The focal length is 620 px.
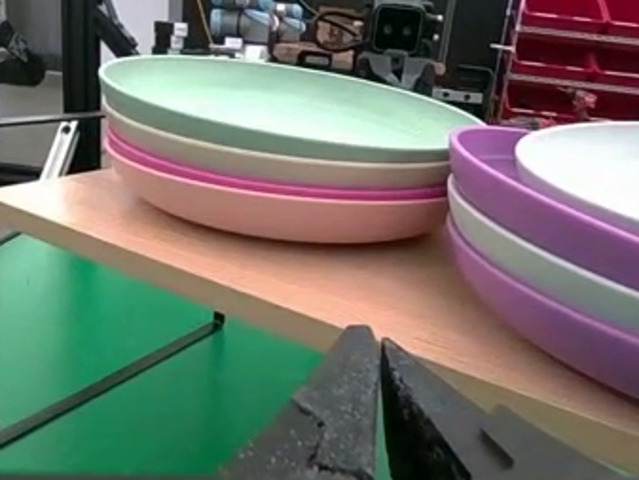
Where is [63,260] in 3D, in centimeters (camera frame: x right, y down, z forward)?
(-24.2, 2.0, 57.5)

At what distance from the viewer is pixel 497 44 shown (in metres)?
3.599

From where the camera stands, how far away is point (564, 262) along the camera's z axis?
0.521ft

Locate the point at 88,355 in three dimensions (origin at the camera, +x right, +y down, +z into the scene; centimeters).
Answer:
(-16.0, 8.0, 42.1)

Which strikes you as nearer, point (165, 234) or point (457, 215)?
point (457, 215)

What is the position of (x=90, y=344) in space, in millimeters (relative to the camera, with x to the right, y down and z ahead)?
(-164, 74, 435)

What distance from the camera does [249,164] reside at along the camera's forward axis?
226 mm

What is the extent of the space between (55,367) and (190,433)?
0.375 feet

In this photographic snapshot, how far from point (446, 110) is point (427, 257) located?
123 millimetres

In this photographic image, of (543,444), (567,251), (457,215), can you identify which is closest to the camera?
(543,444)

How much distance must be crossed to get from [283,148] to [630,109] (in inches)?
152.35

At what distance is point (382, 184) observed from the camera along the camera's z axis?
233 mm

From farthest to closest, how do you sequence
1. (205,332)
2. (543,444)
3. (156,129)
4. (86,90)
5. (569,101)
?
1. (569,101)
2. (86,90)
3. (205,332)
4. (156,129)
5. (543,444)

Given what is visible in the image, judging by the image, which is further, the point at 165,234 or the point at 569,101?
the point at 569,101

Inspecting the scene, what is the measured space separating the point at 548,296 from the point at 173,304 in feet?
1.292

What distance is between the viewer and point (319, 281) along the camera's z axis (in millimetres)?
225

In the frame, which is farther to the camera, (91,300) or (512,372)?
(91,300)

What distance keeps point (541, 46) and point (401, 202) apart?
145.98 inches

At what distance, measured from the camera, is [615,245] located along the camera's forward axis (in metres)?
0.147

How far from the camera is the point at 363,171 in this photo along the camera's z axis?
0.228 meters

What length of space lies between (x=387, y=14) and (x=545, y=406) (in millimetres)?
470

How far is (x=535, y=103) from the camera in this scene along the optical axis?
359.8cm

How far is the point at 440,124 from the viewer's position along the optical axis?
13.48 inches
